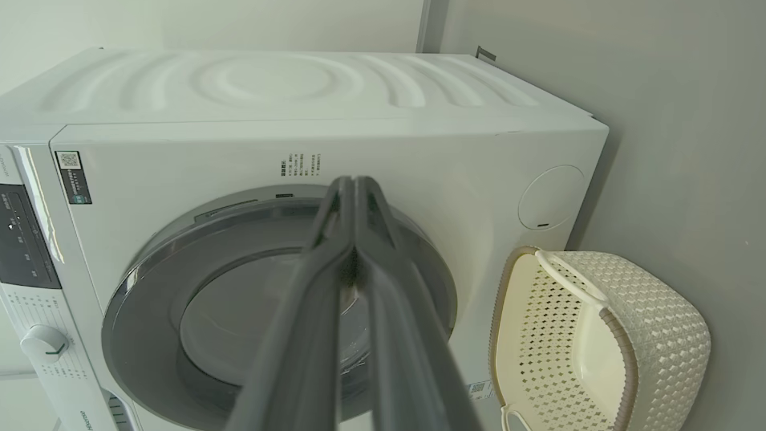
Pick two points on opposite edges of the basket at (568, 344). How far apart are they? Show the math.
Physical size ≈ 26.2 cm
Opposite edges: (490, 344), (709, 344)
Size in the image = 709 − 490 = 219 px
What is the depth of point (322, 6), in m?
0.890
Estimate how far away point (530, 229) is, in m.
0.528
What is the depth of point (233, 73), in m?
0.616
